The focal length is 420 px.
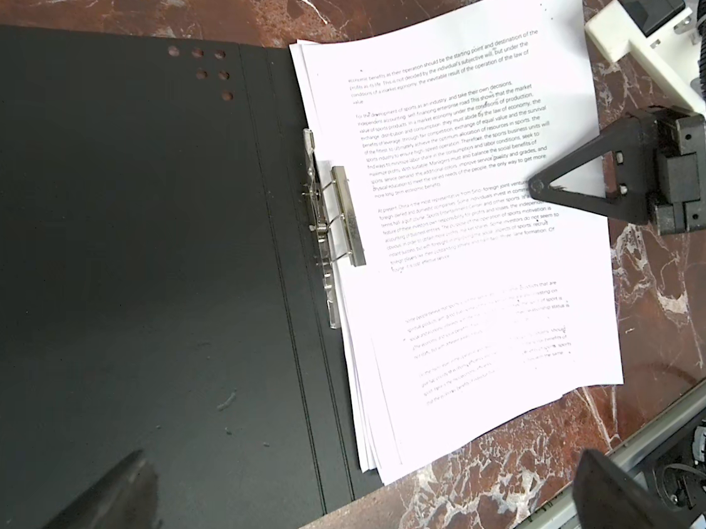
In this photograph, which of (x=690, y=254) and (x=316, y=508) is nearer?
(x=316, y=508)

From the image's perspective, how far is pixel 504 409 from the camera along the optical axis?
35.3 cm

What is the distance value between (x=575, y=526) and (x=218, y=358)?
33.2 cm

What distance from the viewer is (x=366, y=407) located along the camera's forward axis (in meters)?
0.300

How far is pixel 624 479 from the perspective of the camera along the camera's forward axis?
0.081m

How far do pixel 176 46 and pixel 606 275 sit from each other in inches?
14.48

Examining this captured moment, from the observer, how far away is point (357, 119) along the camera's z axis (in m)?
0.332

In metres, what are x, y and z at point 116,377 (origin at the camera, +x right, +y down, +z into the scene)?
(-0.129, 0.057, 0.240)

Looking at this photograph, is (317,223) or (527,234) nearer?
(317,223)

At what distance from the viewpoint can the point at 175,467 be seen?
0.809 feet

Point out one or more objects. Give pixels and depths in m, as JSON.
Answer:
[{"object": "metal clip", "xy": [332, 223], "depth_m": 0.301}]

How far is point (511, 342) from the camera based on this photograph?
1.204 ft

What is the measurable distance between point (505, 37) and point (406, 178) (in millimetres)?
122

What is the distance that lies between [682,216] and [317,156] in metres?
0.241

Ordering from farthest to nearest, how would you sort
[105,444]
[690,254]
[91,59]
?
[690,254], [91,59], [105,444]

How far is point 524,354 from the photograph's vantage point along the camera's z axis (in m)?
0.370

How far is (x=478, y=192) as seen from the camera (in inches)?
13.38

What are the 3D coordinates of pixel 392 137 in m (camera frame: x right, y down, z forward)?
(0.033, -0.098, 0.339)
